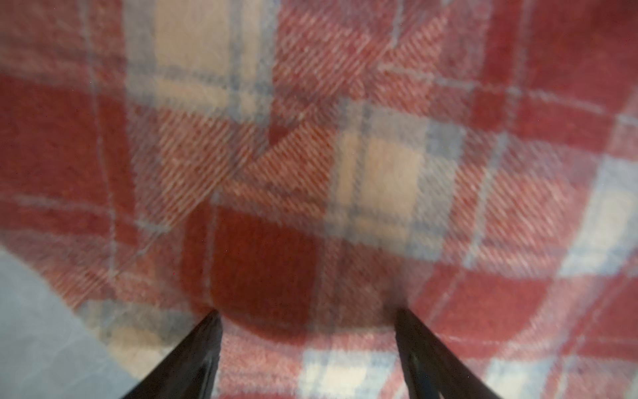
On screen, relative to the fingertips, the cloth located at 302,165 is higher.
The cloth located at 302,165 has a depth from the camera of 3 inches.
